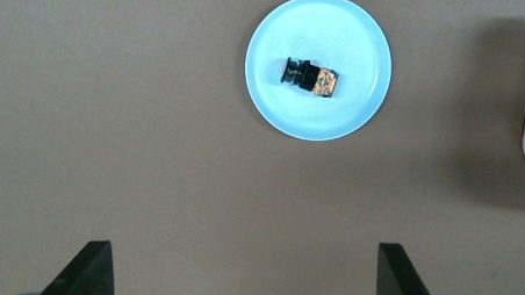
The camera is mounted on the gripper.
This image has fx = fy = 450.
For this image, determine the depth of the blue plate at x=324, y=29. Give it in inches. 22.8 in
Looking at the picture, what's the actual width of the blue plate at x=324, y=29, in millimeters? 186 mm
